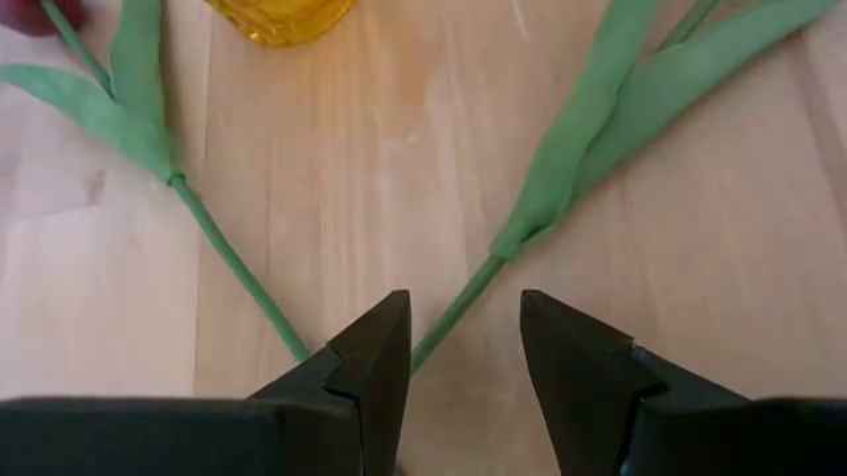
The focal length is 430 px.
To check whether a tray fits between them, you run a ruler from the yellow vase toward the leaf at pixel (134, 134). Which way in the picture does it point, right or left?
left
If the photo is trimmed a little at a time from the top, which of the leaf or the yellow vase gets cut off first?
the yellow vase
If the image is split into two equal columns numbered 0 and 1 from the left, which holds the leaf, column 1 or column 0?
column 0
